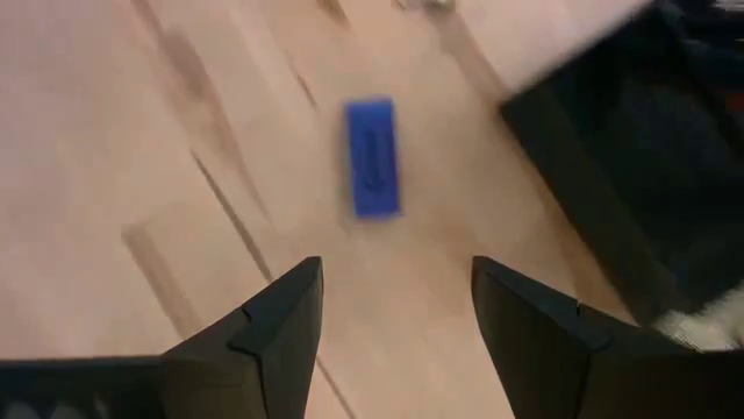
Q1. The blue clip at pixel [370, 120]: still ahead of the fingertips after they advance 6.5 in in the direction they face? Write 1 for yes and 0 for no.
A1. 0

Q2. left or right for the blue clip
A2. Confirmed: left.

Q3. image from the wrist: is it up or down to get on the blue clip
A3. The answer is up.

